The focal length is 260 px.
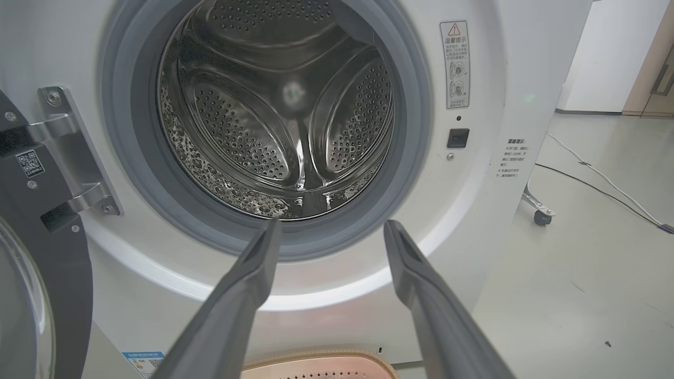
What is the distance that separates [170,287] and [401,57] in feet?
1.26

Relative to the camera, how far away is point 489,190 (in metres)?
0.31

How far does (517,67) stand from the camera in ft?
0.78

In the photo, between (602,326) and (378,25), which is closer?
(378,25)

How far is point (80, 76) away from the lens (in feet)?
0.71

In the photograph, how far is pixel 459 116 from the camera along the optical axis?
276 mm

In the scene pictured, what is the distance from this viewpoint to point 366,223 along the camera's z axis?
13.26 inches

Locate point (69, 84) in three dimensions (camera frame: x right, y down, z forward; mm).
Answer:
(-244, -107, 219)

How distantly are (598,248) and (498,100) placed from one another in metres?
0.93

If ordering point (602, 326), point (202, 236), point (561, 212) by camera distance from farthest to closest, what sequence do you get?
point (561, 212) > point (602, 326) > point (202, 236)

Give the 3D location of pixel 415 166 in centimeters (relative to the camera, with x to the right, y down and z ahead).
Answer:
(9.0, -4.1, 29.9)

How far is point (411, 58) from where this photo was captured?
241 mm

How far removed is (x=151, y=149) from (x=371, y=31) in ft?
0.87

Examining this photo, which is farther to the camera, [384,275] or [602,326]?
[602,326]

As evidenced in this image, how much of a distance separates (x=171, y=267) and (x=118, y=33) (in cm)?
26.7

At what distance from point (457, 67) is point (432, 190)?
0.447 feet

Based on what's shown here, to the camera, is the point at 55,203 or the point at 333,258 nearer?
the point at 55,203

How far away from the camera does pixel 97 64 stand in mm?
215

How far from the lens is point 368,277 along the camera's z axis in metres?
0.39

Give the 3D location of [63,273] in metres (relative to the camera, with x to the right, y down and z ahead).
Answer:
(-0.251, 0.066, 0.223)

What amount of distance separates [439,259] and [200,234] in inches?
12.30

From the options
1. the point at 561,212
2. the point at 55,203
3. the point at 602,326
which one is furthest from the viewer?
the point at 561,212

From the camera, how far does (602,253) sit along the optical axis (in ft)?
2.59
